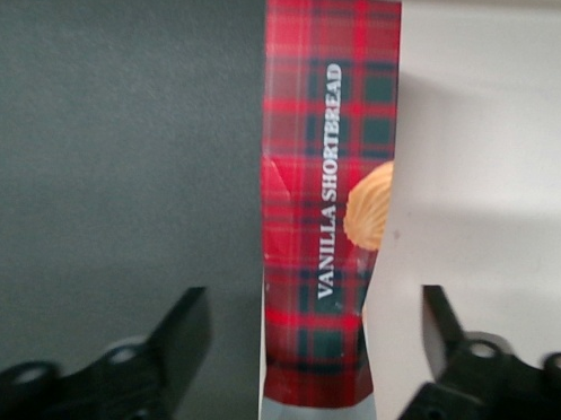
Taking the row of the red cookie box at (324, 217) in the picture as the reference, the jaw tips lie below it.
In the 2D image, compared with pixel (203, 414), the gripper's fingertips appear higher.
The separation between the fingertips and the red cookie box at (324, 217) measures 5.4cm.
